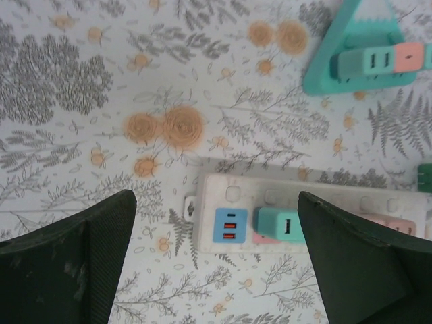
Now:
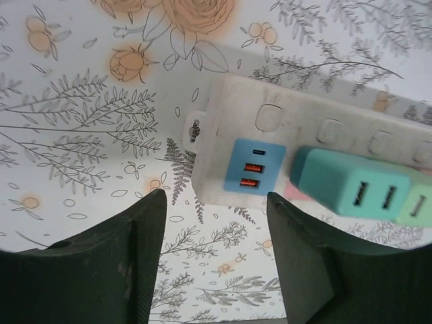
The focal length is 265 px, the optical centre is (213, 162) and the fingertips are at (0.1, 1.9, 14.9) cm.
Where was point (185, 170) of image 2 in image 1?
[182, 229]
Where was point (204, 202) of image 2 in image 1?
[198, 252]
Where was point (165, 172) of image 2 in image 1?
[169, 232]
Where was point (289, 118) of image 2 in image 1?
[245, 192]
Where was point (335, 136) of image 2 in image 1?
[275, 198]
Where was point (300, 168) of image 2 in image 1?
[256, 220]
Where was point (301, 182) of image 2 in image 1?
[258, 228]
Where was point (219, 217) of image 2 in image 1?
[209, 263]
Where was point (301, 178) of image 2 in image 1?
[258, 226]
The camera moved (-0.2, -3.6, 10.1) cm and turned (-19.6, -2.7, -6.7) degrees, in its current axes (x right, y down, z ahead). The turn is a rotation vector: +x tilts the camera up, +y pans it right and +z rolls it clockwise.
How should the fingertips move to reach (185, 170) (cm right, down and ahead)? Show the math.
Match in image 1: (182, 229)
Lens distortion: small
With the camera's turn undone = (182, 229) rotated by (19.6, 2.7, 6.7) degrees = (193, 134)
Disparity in y = 134 - 170 = -36 px
Pixels from centre = 134 - 162 = -28 px
Depth = (focal length × move down - pixels from centre × move ahead) / disparity = (265 × (-3.6) - (-28) × 10.1) / (-36) = (-954 - (-282.8)) / (-36) = -671.2 / (-36) = 18.6 cm
Right of the camera = (x - centre x) × depth / focal length = (185 - 213) × 18.6 / 265 = -2.0 cm
Down from the camera = (y - centre y) × depth / focal length = (170 - 162) × 18.6 / 265 = 0.6 cm
Offset = (right, down, depth) - fingertips = (-2.0, 0.6, 18.6) - (0.1, 1.9, 14.9) = (-2.1, -1.3, 3.7) cm
If I closed now, would that point be between the fingertips? no
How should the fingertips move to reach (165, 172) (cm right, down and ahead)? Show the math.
Match in image 1: (169, 232)
Lens distortion: small
With the camera's turn undone = (169, 232) rotated by (19.6, 2.7, 6.7) degrees = (180, 135)
Disparity in y = 135 - 172 = -37 px
Pixels from centre = 135 - 162 = -27 px
Depth = (focal length × move down - pixels from centre × move ahead) / disparity = (265 × (-3.6) - (-27) × 10.1) / (-37) = (-954 - (-272.7)) / (-37) = -681.3 / (-37) = 18.4 cm
Right of the camera = (x - centre x) × depth / focal length = (165 - 213) × 18.4 / 265 = -3.3 cm
Down from the camera = (y - centre y) × depth / focal length = (172 - 162) × 18.4 / 265 = 0.7 cm
Offset = (right, down, depth) - fingertips = (-3.3, 0.7, 18.4) - (0.1, 1.9, 14.9) = (-3.4, -1.2, 3.5) cm
If I closed now, would that point be between the fingertips? no
